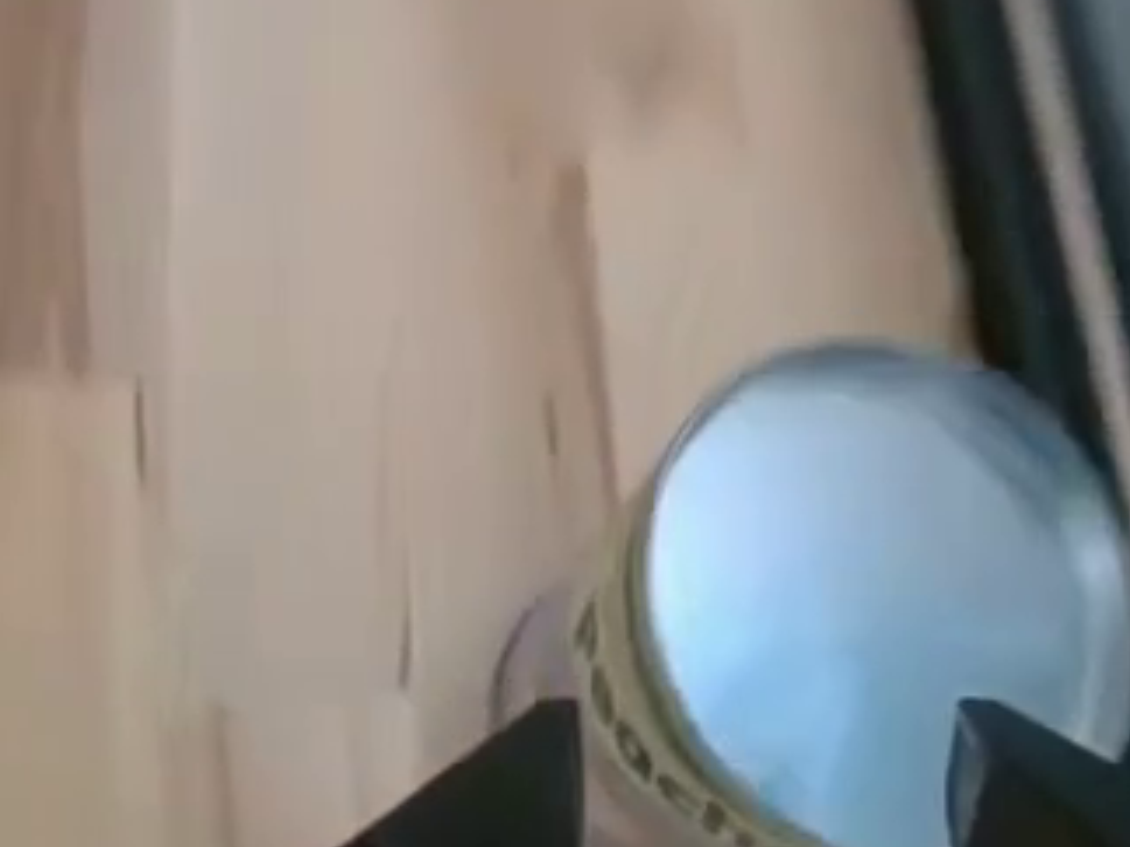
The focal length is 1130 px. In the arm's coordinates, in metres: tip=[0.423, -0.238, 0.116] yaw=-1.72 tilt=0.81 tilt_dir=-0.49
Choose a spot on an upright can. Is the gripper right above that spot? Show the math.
Upright can: at (876, 652)
Spot straight below the gripper: (703, 786)
Gap right in the picture ≈ 0.020 m
Gap up in the picture ≈ 0.016 m
Picture right, in the arm's axes = (cos(yaw), sin(yaw)) = (cos(-1.72), sin(-1.72)) = (-0.149, -0.989)
Picture up, in the arm's axes = (-sin(yaw), cos(yaw)) = (0.989, -0.149)
Move = gap right · picture right + gap up · picture up = 0.020 · (-0.149, -0.989) + 0.016 · (0.989, -0.149) = (0.013, -0.022) m
Target = tip + move = (0.423, -0.238) + (0.013, -0.022) = (0.436, -0.260) m
Length of the move = √(0.013² + (-0.022)²) = 0.026 m
Lined up (within 0.02 m)? 0.026 ≥ 0.02, so no
